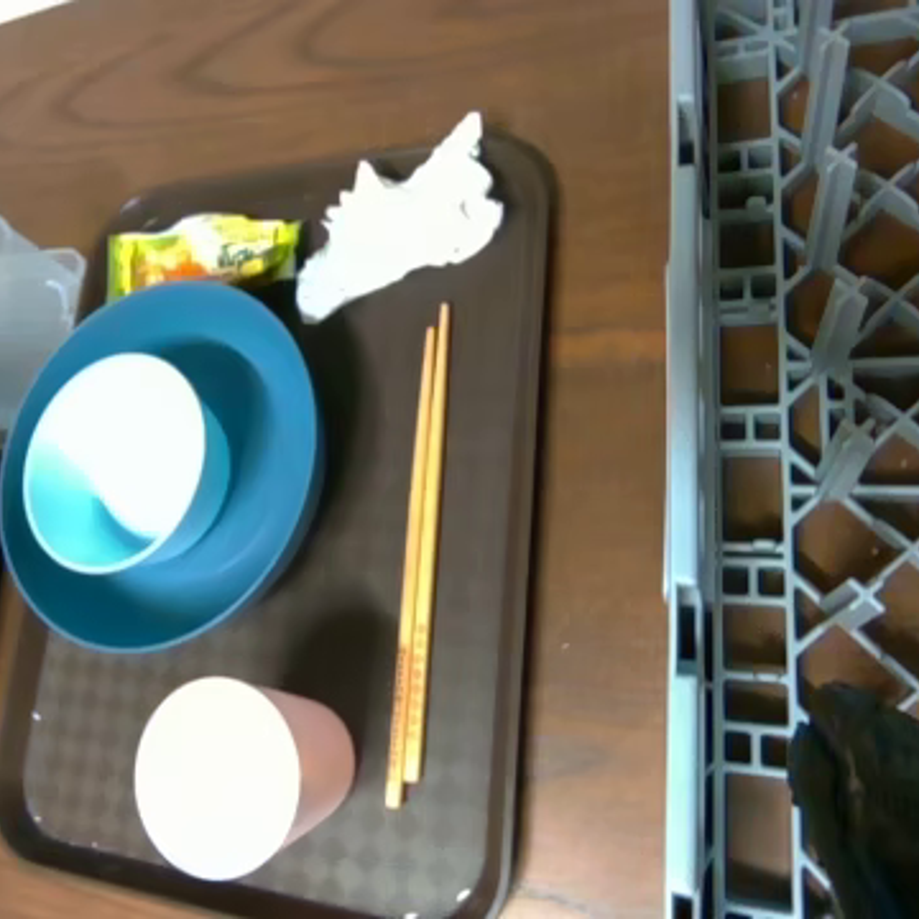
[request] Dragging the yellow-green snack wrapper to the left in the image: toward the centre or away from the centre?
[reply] Away from the centre
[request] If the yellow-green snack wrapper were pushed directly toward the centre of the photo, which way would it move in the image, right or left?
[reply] Right
